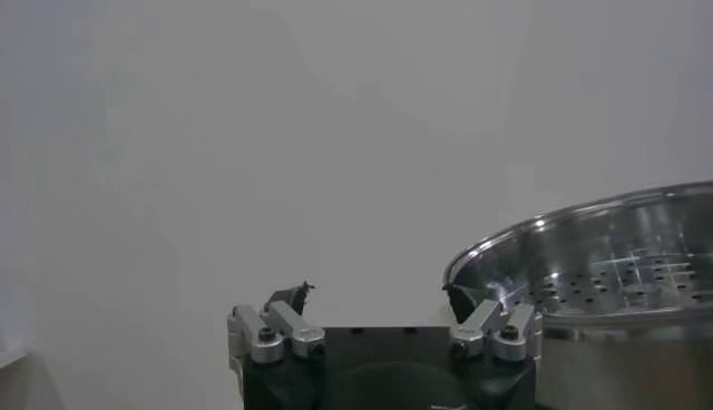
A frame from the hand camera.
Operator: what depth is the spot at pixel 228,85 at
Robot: I'd say 550 mm.
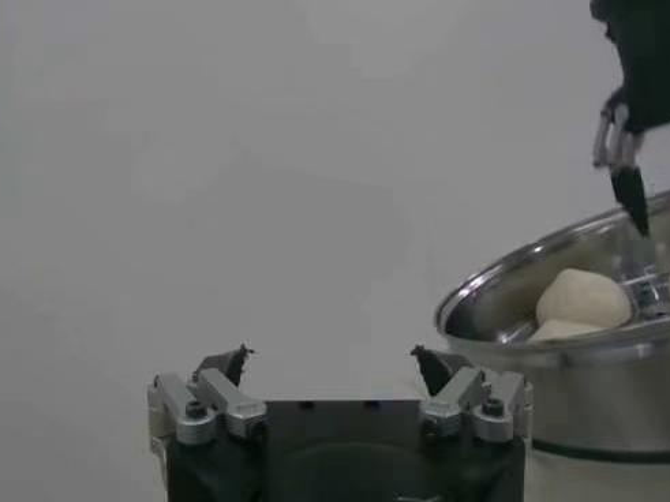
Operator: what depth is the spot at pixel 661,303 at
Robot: I'd say 401 mm.
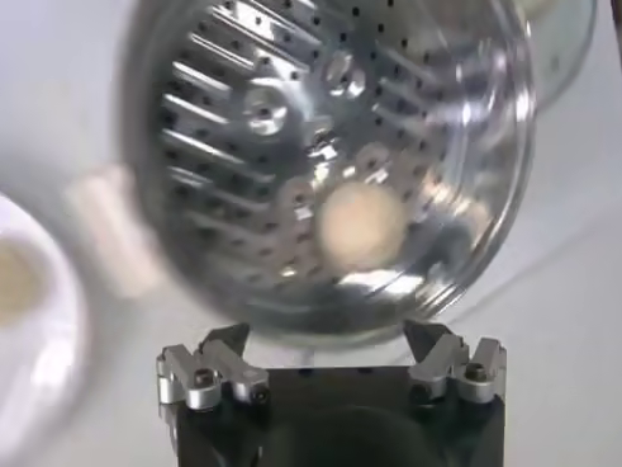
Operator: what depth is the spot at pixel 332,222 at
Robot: I'd say 332 mm.
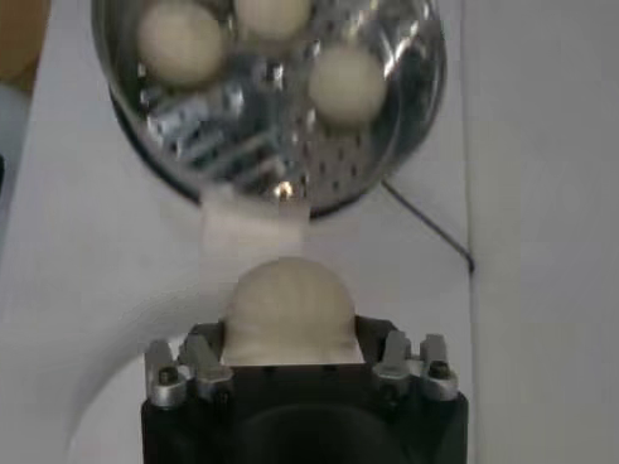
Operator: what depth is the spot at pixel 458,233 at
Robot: I'd say 597 mm.
